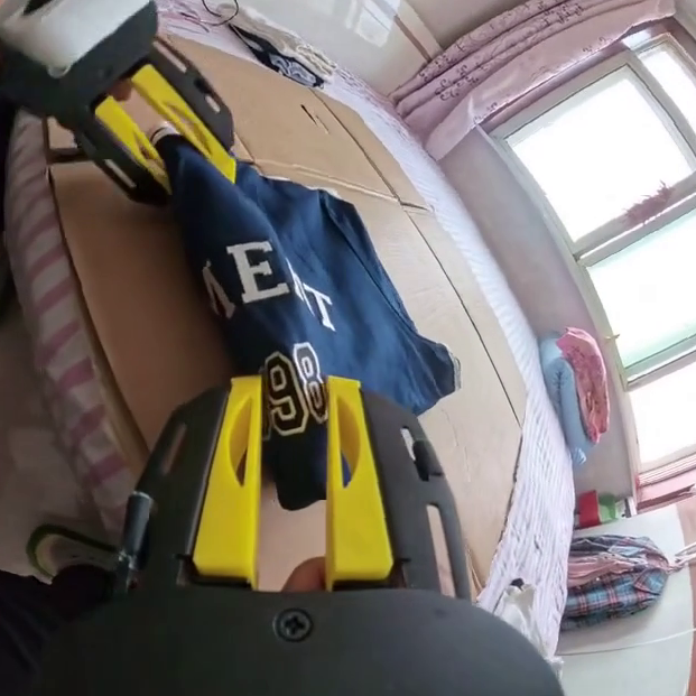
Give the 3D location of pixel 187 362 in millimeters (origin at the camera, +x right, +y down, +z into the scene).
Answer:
(-148, 11, 267)

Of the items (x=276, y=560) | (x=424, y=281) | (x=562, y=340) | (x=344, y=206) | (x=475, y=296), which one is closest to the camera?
(x=276, y=560)

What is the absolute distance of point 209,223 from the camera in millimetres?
260

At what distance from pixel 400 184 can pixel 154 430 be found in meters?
1.181

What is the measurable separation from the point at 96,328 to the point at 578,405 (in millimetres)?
2524

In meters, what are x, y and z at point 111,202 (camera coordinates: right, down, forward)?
(-0.258, -0.177, 0.275)

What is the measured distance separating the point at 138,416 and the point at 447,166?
298.2cm

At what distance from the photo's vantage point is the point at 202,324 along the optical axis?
295mm

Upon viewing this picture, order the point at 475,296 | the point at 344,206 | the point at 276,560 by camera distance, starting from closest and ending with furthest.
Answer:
the point at 276,560 → the point at 344,206 → the point at 475,296

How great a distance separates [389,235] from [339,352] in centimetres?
53.0

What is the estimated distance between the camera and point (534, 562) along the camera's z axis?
782 millimetres

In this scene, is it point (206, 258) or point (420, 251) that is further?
point (420, 251)

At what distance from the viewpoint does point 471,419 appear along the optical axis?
2.192 feet

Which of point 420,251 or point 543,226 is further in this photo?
point 543,226

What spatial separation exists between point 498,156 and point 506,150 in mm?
381

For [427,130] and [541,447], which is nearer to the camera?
[541,447]

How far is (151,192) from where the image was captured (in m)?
0.272

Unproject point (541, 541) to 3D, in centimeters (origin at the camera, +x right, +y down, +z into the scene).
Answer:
(73.5, 65.6, 90.0)

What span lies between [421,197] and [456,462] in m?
1.102

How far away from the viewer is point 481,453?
65.0 centimetres

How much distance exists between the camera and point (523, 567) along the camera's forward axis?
2.311 feet

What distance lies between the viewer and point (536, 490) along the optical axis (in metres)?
1.000

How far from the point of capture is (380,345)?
393 millimetres
